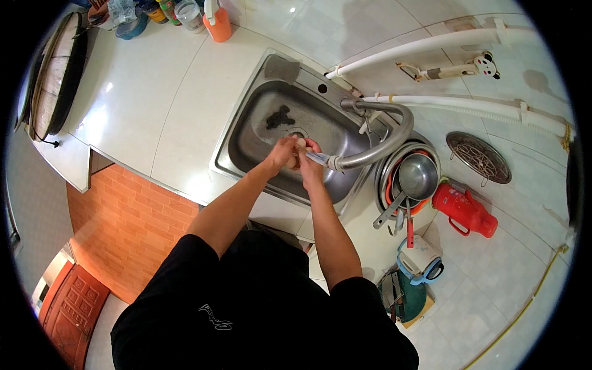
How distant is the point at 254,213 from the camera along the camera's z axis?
0.672m

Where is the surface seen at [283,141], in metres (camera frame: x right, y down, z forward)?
(-0.028, -0.116, 0.493)

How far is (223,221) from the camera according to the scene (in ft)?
1.105

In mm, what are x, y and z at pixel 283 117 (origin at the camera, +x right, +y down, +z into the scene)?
(-40, -275, 742)

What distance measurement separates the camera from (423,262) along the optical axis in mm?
726

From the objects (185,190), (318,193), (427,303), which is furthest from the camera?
(427,303)

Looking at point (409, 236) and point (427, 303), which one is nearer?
point (409, 236)

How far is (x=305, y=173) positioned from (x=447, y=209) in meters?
0.802

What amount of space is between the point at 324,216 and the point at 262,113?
499 millimetres

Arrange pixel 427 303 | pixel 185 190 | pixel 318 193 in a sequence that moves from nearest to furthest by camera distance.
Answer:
1. pixel 318 193
2. pixel 185 190
3. pixel 427 303

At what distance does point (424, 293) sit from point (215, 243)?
1063 mm

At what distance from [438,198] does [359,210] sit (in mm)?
499

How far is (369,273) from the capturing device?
0.948 meters

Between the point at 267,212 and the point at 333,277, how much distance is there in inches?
15.22

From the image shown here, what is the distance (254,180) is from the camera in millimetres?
421

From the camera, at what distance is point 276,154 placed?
18.97 inches

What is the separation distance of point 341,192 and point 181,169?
1.983 feet

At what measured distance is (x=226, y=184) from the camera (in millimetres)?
610

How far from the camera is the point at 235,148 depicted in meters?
0.733

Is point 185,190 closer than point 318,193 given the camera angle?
No

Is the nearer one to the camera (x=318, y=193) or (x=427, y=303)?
(x=318, y=193)

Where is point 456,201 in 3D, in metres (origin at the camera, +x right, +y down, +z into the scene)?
(0.796, 0.080, 0.674)

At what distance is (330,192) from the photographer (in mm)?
786
